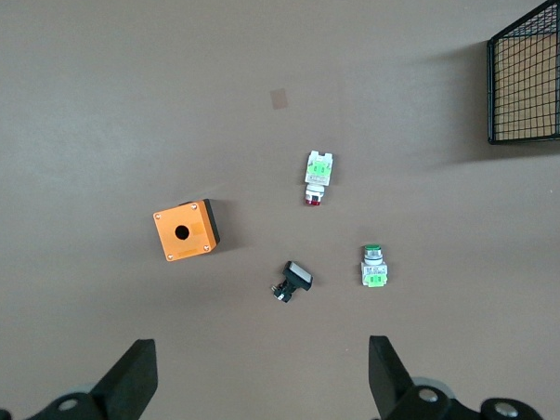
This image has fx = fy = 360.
the red button camera depth (centimetres): 55.5
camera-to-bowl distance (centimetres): Not in frame.
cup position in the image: Not in this picture.
